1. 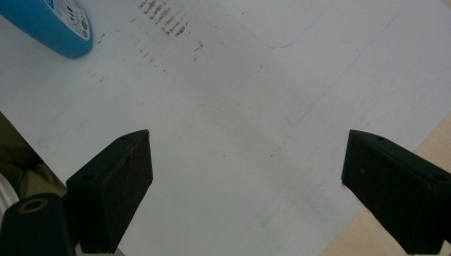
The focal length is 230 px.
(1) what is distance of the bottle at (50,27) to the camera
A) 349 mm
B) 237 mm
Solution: B
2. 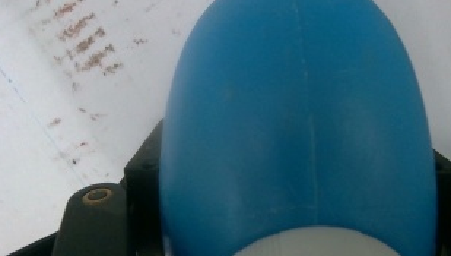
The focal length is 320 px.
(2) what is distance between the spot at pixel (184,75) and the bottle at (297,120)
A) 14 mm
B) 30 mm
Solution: B
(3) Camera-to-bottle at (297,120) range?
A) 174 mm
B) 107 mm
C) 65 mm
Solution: C
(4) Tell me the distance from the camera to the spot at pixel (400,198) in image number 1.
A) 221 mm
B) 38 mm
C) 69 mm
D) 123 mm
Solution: C
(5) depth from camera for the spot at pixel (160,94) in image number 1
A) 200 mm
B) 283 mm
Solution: B
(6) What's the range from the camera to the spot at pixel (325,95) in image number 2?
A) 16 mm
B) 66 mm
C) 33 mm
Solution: B
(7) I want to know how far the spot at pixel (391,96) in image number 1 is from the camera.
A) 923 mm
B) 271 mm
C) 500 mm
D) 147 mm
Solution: B
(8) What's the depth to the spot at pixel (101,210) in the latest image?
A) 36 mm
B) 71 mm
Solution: B
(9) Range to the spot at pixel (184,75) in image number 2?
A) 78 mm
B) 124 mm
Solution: A
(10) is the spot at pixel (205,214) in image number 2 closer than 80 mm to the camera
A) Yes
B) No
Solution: A
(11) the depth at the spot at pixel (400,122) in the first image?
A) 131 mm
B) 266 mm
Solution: B
